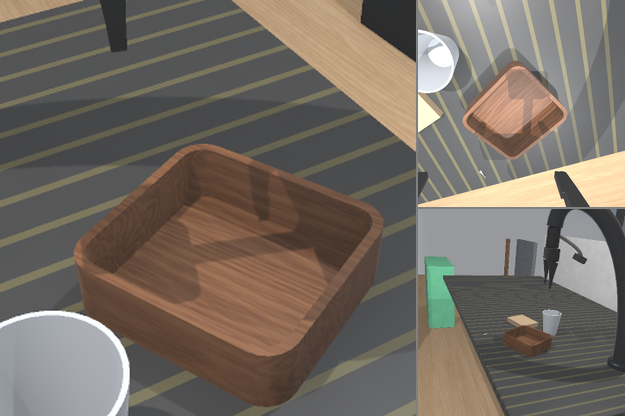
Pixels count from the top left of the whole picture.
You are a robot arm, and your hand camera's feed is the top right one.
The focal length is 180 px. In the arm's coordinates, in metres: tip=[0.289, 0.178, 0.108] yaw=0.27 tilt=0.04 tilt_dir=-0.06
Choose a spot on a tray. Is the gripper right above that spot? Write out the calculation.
Tray: at (514, 111)
Spot straight below the gripper: (494, 88)
Error right in the image ≈ 0.039 m
Error up in the image ≈ -0.071 m
Image right, in the arm's axes = (cos(yaw), sin(yaw)) = (cos(0.27), sin(0.27)) = (0.964, 0.267)
Image up, in the arm's axes = (-sin(yaw), cos(yaw)) = (-0.267, 0.964)
Move = error right × image right + error up × image up = 0.039 × (0.964, 0.267) + (-0.071) × (-0.267, 0.964) = (0.057, -0.058) m
Target = tip + move = (0.289, 0.178) + (0.057, -0.058) = (0.346, 0.120) m
Length of the move = √(0.057² + (-0.058)²) = 0.081 m
Lined up (within 0.02 m)? 0.081 ≥ 0.02, so no
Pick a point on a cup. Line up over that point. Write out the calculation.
Cup: at (423, 60)
Spot straight below the gripper: (494, 88)
Error right in the image ≈ -0.124 m
Error up in the image ≈ 0.048 m
Image right, in the arm's axes = (cos(yaw), sin(yaw)) = (cos(0.27), sin(0.27)) = (0.964, 0.267)
Image up, in the arm's axes = (-sin(yaw), cos(yaw)) = (-0.267, 0.964)
Move = error right × image right + error up × image up = -0.124 × (0.964, 0.267) + 0.048 × (-0.267, 0.964) = (-0.132, 0.013) m
Target = tip + move = (0.289, 0.178) + (-0.132, 0.013) = (0.157, 0.191) m
Length of the move = √((-0.132)² + 0.013²) = 0.133 m
Already lined up (within 0.02 m)? 0.133 ≥ 0.02, so no
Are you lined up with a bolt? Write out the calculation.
Bolt: at (482, 173)
Spot straight below the gripper: (494, 88)
Error right in the image ≈ -0.041 m
Error up in the image ≈ -0.244 m
Image right, in the arm's axes = (cos(yaw), sin(yaw)) = (cos(0.27), sin(0.27)) = (0.964, 0.267)
Image up, in the arm's axes = (-sin(yaw), cos(yaw)) = (-0.267, 0.964)
Move = error right × image right + error up × image up = -0.041 × (0.964, 0.267) + (-0.244) × (-0.267, 0.964) = (0.026, -0.246) m
Target = tip + move = (0.289, 0.178) + (0.026, -0.246) = (0.315, -0.068) m
Length of the move = √(0.026² + (-0.246)²) = 0.247 m
Lined up (within 0.02 m)? 0.247 ≥ 0.02, so no
